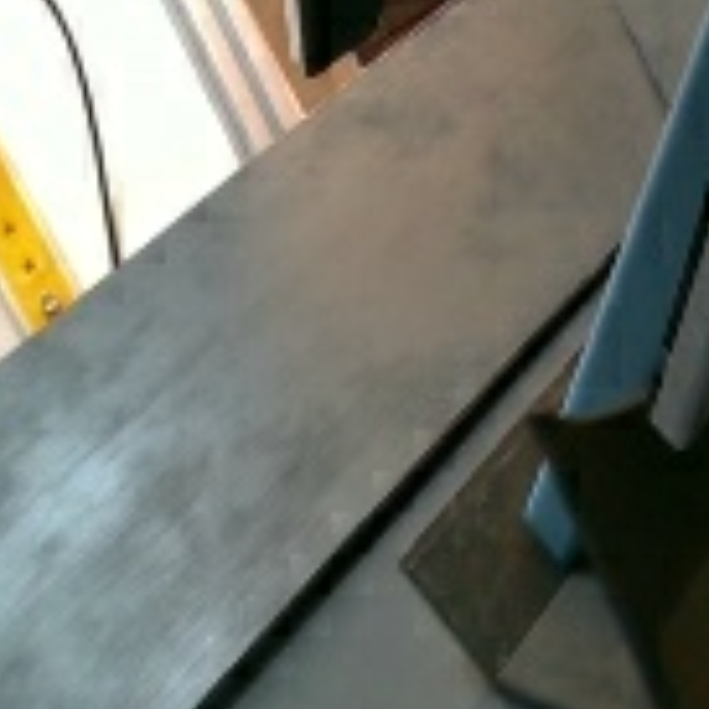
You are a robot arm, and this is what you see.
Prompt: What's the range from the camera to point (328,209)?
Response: Roughly 48.9 cm.

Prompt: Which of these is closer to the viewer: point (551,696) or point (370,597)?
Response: Point (551,696).

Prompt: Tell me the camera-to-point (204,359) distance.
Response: Roughly 43.9 cm.

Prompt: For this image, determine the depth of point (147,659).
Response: Roughly 36.0 cm.

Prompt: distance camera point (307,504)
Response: Roughly 38.9 cm.

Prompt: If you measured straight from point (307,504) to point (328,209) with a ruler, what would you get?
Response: Roughly 15.5 cm.

